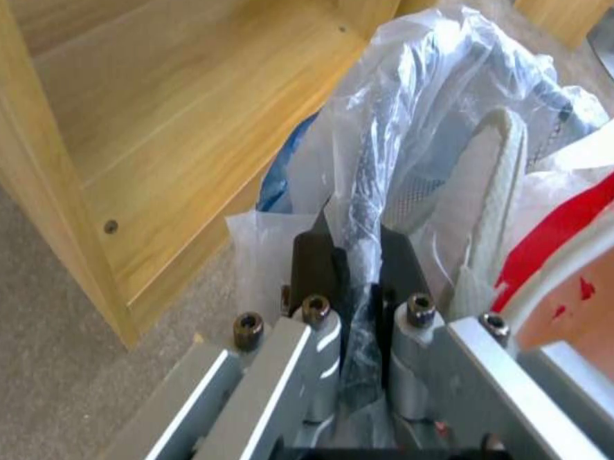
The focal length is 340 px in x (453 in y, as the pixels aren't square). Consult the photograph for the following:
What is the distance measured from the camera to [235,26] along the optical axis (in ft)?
1.871

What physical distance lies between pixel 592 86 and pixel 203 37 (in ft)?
4.068

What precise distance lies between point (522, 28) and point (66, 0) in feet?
4.263

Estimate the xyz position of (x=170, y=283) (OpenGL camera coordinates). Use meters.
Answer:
(-0.170, -0.051, -0.422)

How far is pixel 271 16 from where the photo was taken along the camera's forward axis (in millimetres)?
606

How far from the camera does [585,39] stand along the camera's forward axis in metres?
1.201

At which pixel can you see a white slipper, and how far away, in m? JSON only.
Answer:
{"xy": [493, 187], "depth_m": 0.124}

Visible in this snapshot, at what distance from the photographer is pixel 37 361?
1.294 ft

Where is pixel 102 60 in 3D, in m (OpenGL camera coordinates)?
(-0.285, 0.177, -0.471)

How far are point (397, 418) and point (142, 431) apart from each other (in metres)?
0.069

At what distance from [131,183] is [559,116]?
0.420 m

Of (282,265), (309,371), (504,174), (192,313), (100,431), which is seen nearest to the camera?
(309,371)

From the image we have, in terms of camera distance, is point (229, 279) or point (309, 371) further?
point (229, 279)

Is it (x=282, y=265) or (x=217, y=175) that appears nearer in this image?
(x=282, y=265)

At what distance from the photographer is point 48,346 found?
0.402m

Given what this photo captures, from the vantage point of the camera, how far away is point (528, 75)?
15.6 centimetres

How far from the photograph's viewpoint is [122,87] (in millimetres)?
463

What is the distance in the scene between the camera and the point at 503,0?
3.913 ft
